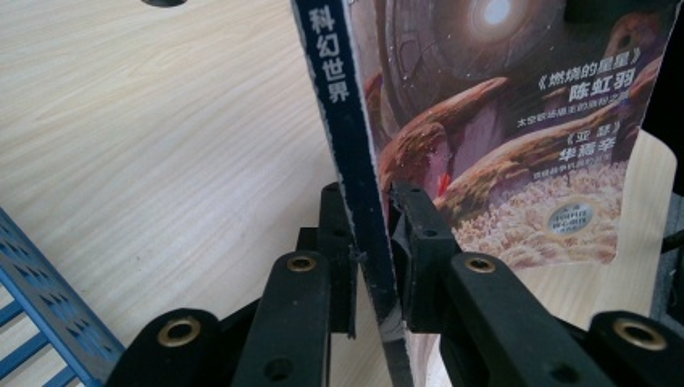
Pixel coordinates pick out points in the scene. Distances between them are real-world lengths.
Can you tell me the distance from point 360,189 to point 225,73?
0.944 ft

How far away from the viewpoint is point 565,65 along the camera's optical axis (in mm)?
140

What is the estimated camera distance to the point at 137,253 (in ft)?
0.697

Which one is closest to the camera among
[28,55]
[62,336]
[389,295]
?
[389,295]

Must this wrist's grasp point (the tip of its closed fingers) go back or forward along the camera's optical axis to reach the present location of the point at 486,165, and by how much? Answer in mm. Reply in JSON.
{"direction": "forward", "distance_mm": 55}

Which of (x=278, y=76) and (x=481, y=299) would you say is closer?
(x=481, y=299)

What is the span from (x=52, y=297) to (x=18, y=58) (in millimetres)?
240

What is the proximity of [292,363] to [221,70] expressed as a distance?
12.31 inches

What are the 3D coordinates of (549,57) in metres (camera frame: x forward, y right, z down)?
(0.136, 0.081, -0.054)

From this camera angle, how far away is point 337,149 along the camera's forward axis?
2.45 inches

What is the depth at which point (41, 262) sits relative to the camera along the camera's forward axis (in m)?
0.183

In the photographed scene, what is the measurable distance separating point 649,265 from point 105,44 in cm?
49.6

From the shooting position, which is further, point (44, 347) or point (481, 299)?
point (44, 347)

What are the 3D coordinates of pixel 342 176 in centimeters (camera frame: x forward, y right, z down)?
(6.5, 0.0, -0.3)

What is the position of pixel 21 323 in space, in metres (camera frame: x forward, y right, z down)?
(0.183, -0.168, 0.068)

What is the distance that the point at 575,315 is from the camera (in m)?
0.247

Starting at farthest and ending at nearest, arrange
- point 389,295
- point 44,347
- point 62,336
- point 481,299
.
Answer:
point 44,347 > point 62,336 > point 389,295 > point 481,299

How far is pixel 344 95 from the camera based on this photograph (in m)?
0.056

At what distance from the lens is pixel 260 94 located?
0.306 metres

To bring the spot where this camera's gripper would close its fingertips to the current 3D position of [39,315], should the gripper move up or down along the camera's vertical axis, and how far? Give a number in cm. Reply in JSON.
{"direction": "down", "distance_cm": 3.3}

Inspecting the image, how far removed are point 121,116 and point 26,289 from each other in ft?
0.582

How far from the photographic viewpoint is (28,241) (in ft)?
0.658

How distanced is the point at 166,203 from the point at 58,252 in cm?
6.4

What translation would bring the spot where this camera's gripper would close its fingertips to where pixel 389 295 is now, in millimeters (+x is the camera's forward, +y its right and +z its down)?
(-32, 2, 16)

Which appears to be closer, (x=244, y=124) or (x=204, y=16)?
(x=244, y=124)

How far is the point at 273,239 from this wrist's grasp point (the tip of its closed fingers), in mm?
135

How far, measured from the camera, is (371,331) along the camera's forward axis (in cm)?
21.3
